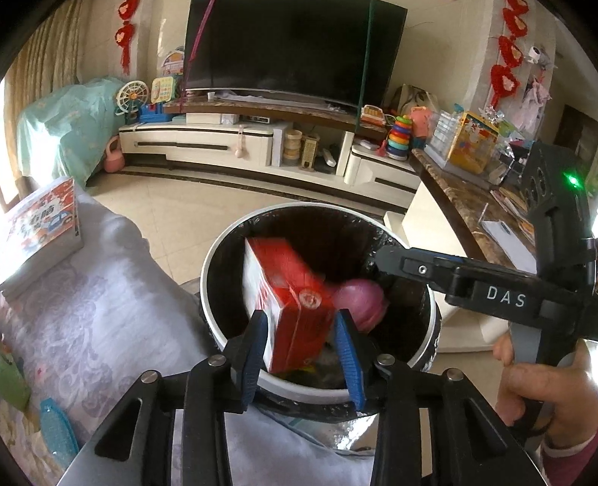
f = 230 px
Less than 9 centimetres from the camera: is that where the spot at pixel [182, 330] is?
No
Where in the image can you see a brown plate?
Can't see any brown plate
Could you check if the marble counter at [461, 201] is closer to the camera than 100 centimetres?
Yes
